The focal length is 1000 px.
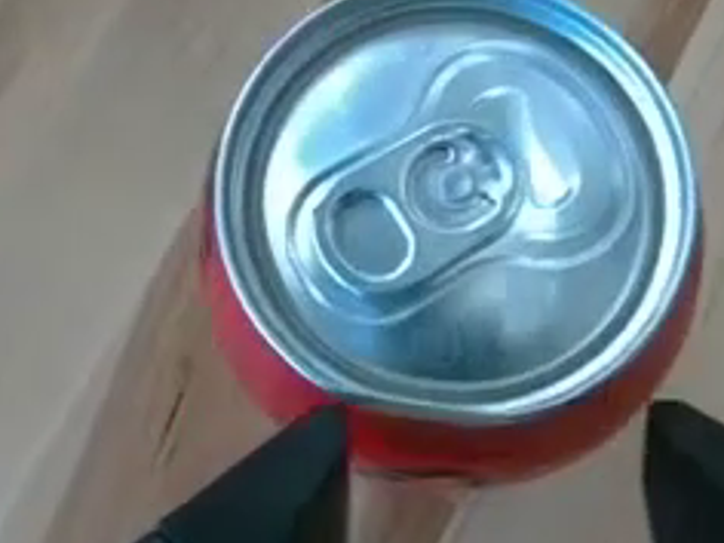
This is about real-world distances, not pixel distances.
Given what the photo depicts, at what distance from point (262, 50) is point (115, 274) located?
2.61 inches

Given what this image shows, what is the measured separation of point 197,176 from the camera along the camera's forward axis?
24.2 cm

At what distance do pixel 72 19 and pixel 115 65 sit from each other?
17 mm

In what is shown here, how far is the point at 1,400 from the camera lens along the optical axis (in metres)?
0.23

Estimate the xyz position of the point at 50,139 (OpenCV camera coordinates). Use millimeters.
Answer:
(-75, -32, 246)

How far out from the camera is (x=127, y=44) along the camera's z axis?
0.25m

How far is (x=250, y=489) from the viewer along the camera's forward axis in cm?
8.3

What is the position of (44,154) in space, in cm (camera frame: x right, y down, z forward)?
(-7.6, -2.8, 24.5)

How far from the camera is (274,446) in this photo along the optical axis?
3.70 inches

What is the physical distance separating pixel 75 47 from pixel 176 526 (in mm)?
199

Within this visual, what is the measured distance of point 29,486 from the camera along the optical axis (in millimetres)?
225

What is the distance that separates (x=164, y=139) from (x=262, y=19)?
3.9 cm

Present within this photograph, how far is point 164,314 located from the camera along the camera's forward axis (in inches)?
9.22

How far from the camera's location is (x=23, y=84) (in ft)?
0.82

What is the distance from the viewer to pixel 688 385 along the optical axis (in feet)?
0.74

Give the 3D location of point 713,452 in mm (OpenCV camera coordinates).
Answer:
(32, 17, 89)
